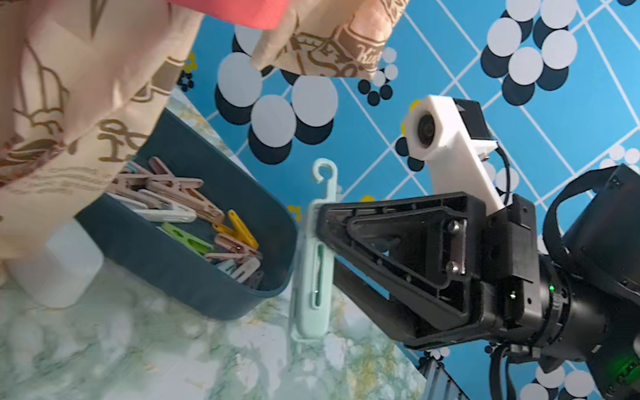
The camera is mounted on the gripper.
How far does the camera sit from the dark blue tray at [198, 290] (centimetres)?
~42.9 centimetres

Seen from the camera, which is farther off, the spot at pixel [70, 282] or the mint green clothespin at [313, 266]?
the spot at pixel [70, 282]

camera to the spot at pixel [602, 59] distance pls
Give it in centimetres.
~50.5 centimetres

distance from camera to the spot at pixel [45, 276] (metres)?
~0.362 metres

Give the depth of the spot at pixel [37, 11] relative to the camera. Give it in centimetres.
~25.0 centimetres

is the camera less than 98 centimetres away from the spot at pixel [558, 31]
yes

